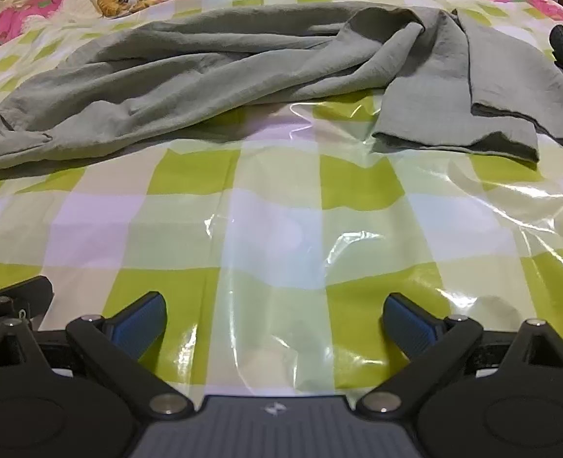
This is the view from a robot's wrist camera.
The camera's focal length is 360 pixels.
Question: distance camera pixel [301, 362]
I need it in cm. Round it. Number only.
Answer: 15

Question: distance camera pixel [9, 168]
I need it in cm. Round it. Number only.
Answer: 26

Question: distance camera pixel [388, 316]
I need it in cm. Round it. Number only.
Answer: 14

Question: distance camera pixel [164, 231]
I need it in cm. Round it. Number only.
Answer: 19

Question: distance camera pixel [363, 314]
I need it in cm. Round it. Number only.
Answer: 16

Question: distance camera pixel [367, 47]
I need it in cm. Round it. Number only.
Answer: 33

